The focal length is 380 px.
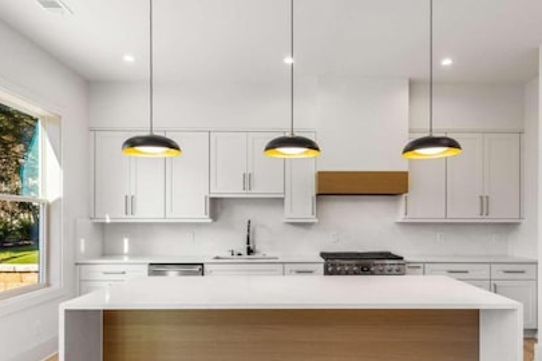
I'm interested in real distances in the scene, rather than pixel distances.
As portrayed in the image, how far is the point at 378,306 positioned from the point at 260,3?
2234 millimetres

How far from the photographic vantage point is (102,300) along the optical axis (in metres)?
1.93

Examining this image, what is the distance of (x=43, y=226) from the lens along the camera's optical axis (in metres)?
3.81

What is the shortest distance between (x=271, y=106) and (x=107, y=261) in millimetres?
2446

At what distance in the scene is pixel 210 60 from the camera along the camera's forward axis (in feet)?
12.8

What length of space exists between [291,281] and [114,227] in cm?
296

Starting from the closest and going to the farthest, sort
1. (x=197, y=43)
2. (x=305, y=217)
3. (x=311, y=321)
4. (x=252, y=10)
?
(x=311, y=321), (x=252, y=10), (x=197, y=43), (x=305, y=217)

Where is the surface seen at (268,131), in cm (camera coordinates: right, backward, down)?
(-2, -443, -53)

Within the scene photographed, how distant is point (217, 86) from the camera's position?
4501 mm

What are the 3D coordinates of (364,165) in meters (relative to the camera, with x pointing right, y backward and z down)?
(1.04, -4.17, -0.15)

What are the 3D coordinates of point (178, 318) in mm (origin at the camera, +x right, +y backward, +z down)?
(-543, -2229, 828)

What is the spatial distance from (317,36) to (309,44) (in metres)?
0.16

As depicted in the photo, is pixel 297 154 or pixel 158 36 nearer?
pixel 297 154

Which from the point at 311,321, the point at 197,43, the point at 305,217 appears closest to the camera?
the point at 311,321

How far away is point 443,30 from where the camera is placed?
3189 millimetres

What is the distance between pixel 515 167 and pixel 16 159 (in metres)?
5.04

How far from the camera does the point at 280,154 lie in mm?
2510

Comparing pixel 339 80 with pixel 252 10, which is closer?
pixel 252 10

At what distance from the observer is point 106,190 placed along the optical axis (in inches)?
173

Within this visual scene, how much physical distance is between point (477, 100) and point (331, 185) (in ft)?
6.40

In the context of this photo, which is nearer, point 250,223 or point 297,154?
point 297,154

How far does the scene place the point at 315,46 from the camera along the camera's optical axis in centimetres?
353

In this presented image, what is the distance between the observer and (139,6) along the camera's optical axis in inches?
116
